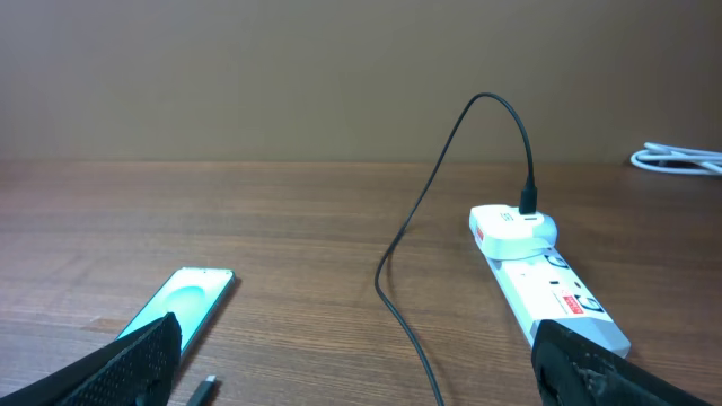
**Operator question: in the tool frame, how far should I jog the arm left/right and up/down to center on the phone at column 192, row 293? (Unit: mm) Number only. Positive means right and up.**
-162, -157

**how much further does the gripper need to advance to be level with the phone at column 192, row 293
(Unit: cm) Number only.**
21.2

